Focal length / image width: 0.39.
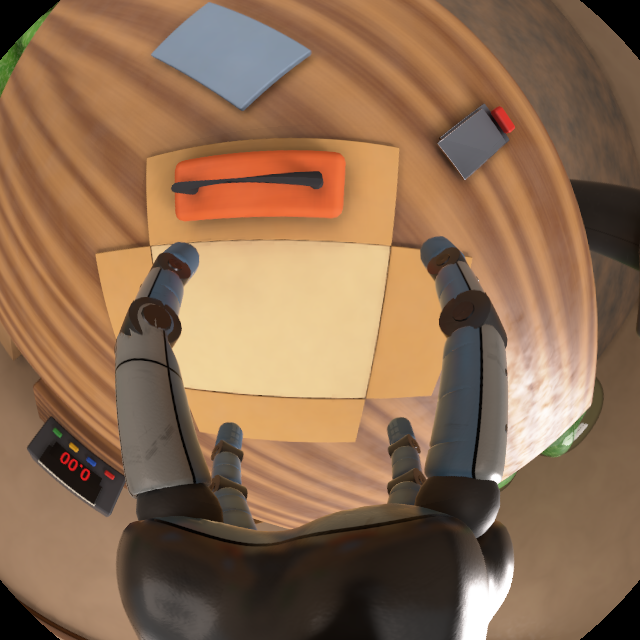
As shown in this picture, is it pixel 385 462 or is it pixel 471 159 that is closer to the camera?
pixel 471 159

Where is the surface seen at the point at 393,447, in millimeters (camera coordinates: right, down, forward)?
(48, 83, 142)

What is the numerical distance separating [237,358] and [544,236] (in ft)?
1.21

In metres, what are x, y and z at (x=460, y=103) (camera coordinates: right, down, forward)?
(0.127, -0.195, 0.137)

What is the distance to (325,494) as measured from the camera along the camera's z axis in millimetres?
395

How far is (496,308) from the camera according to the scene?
228mm

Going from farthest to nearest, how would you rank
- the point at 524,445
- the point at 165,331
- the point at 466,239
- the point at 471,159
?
the point at 524,445
the point at 466,239
the point at 471,159
the point at 165,331

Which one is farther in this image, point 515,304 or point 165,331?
point 515,304

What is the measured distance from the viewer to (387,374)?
25.6cm

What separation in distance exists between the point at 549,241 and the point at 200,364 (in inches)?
16.78

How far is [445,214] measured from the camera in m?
0.19

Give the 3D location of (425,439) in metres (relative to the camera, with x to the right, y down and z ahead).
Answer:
(0.159, 0.181, 0.323)

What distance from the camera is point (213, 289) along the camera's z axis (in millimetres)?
211

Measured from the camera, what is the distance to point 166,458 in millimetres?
36

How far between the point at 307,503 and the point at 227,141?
23.17 inches

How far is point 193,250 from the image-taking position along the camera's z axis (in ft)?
0.33

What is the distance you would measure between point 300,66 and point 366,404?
1.156 ft

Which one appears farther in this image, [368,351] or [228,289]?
[368,351]

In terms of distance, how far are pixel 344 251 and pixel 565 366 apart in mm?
443

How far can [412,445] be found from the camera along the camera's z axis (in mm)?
136

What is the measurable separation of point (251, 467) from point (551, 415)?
0.61 m

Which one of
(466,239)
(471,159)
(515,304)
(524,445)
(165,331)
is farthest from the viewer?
(524,445)

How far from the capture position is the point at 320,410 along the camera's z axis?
0.910 ft
